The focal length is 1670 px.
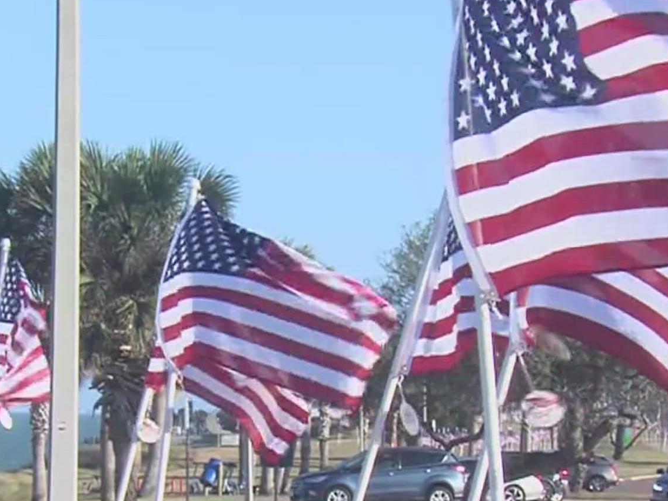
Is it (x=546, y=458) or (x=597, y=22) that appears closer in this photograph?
(x=597, y=22)

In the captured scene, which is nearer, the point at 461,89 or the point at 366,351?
the point at 461,89

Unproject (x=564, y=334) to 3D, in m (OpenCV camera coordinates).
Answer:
(1.19, 0.44, 8.69)

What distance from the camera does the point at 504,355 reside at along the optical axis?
33.2 ft

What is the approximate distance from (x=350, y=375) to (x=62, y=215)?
231 cm

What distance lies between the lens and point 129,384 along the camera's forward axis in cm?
3296

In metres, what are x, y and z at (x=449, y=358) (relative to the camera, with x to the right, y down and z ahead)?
(0.74, 0.69, 10.73)

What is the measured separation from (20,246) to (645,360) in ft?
81.5

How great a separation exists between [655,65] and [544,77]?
0.58 meters

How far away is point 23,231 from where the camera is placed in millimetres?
32174

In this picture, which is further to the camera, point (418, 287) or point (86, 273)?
point (86, 273)

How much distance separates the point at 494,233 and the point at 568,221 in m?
0.35

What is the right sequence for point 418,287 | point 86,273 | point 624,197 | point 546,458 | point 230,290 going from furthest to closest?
point 546,458 > point 86,273 > point 230,290 > point 418,287 > point 624,197

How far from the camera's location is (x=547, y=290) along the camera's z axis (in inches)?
340

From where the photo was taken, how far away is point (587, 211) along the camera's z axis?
7.71 m

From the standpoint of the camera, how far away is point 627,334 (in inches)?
333

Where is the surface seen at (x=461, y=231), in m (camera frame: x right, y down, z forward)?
(0.61, -0.09, 7.97)

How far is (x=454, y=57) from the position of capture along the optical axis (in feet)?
27.7

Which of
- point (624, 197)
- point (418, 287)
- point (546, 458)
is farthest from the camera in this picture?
point (546, 458)

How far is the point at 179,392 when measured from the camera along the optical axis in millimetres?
14297

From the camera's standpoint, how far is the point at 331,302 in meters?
11.6

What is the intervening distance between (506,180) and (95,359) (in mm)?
25048

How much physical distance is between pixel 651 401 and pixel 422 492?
8.78 m
